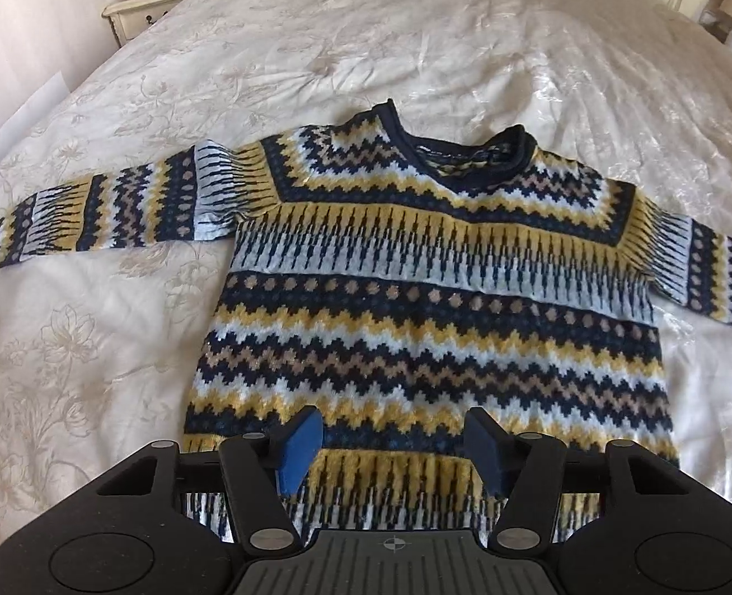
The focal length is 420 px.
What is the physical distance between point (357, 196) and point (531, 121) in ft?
0.856

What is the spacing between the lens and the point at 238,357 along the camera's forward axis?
0.302m

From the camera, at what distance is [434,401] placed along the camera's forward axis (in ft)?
0.927

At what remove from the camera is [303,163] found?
0.418m

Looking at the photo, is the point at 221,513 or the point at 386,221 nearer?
the point at 221,513

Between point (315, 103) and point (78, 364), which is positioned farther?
point (315, 103)

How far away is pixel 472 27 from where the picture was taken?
2.132ft

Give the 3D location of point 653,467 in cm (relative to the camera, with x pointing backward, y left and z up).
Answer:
(-7.1, -6.4, -3.8)

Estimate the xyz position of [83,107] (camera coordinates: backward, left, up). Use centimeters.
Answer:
(-50.2, 45.6, 31.0)

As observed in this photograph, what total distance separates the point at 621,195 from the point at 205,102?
53.7cm

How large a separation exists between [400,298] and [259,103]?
33.8cm

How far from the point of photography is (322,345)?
30.9 centimetres

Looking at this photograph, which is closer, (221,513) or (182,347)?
(221,513)

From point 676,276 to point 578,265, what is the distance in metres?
0.122

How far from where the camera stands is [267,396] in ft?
0.939

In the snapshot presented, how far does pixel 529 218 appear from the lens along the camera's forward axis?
37.8 cm

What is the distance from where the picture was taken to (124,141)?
1.486ft

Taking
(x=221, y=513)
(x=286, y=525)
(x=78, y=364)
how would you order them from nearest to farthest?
1. (x=286, y=525)
2. (x=221, y=513)
3. (x=78, y=364)

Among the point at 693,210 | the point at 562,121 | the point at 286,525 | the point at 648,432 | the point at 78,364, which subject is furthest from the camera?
the point at 562,121

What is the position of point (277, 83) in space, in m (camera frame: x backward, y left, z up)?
(-0.512, 0.125, 0.295)

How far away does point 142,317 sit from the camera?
1.077 ft

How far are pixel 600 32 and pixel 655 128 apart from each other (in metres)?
0.437

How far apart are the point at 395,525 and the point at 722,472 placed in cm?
28.4
